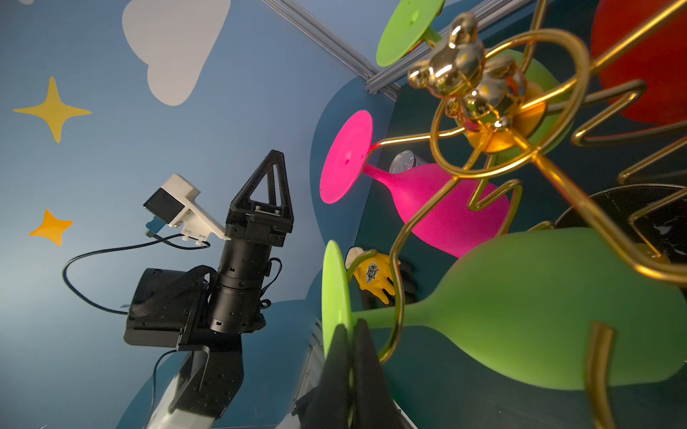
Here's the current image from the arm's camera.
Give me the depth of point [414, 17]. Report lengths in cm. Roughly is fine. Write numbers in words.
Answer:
Eighteen centimetres
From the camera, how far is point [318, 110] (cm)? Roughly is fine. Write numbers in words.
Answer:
Seventy centimetres
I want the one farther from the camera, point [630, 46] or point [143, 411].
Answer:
Point [143, 411]
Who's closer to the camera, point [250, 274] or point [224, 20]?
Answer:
Point [250, 274]
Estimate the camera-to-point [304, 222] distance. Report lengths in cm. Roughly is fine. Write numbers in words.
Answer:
Seventy centimetres
